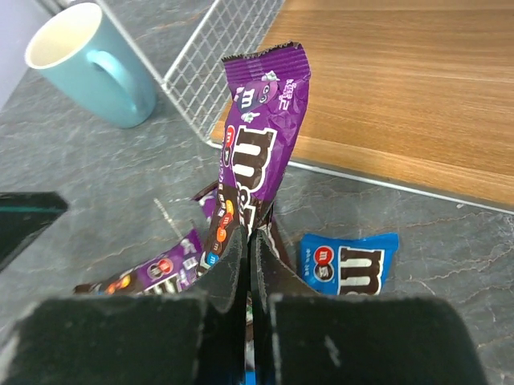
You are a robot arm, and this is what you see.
- Moving the light blue mug so it sits at the purple bag at column 268, row 80: farther from the camera, or closer to the camera?
A: closer B: farther
- A: closer
- Which way along the image's horizontal axis does the purple bag at column 268, row 80 need to go to meet the light blue mug? Pick left or right.
A: left B: right
- A: left
- If the gripper picked up the wooden board at column 411, row 99, would it bring it closer to the camera or farther from the camera to place it at the purple bag at column 268, row 80?
A: farther B: closer
- B: closer
- Across the image, toward the purple bag at column 268, row 80, which way does the wooden board at column 411, row 99 need to go? Left or right?
A: right B: left
- B: left
- With the gripper camera view in mind, would the light blue mug be wider than 6 centimeters?
A: No B: Yes
- B: Yes
- On screen, is the blue candy bag at column 336, row 266 positioned down or up compared with the wooden board at column 411, row 99?
A: up B: down
- B: down
- Toward the blue candy bag at column 336, row 266: must the light blue mug shift left or right in the frame?
A: left B: right
- B: right
- which way does the light blue mug move in the image to get to the blue candy bag at column 336, row 266, up or down?
A: down B: up
- A: down
